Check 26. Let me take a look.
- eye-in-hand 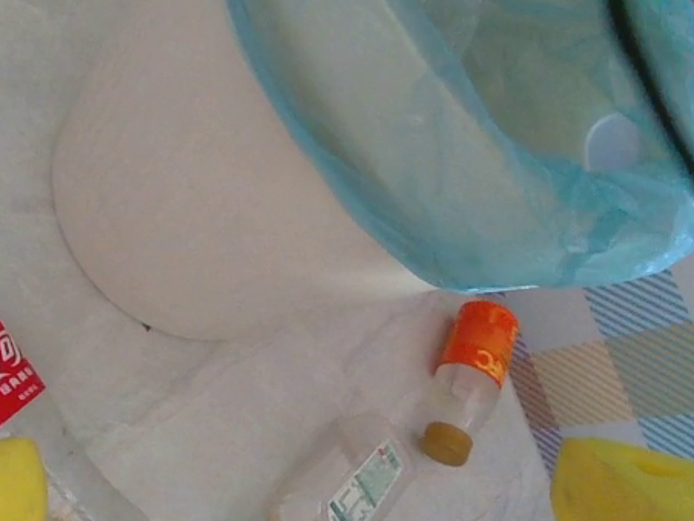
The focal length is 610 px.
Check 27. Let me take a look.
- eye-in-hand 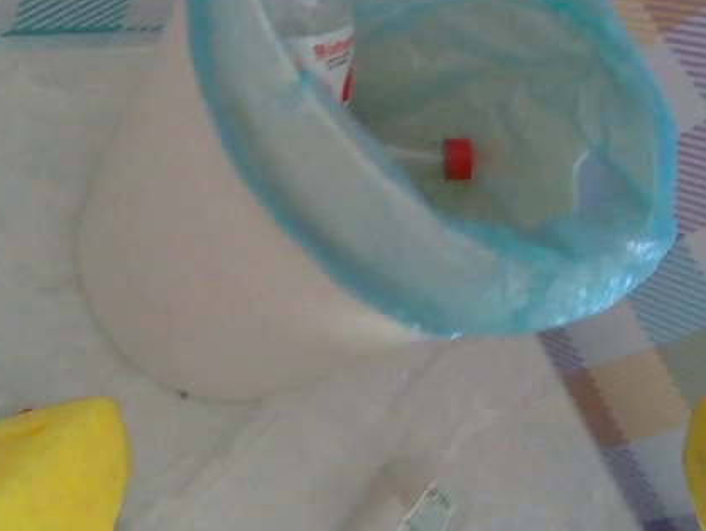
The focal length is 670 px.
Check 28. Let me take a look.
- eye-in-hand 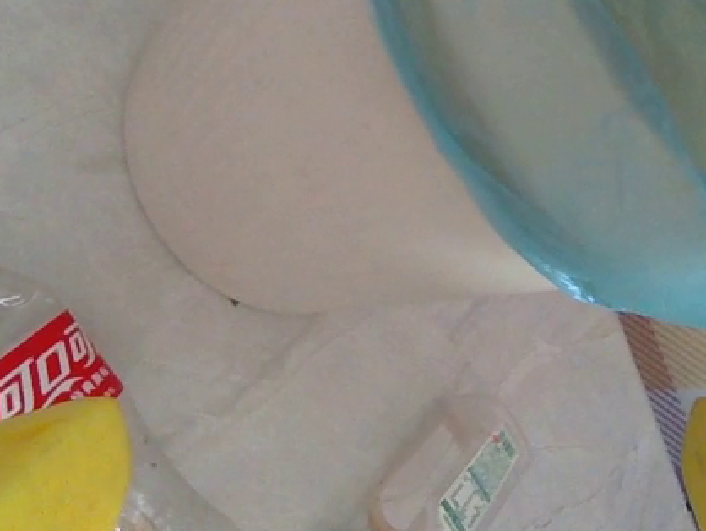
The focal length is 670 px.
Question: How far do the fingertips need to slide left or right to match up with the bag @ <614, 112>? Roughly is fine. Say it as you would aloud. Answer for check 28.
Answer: Right by forty-eight millimetres

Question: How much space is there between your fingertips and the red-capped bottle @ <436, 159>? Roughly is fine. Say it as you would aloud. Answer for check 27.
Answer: Three hundred seventy-five millimetres

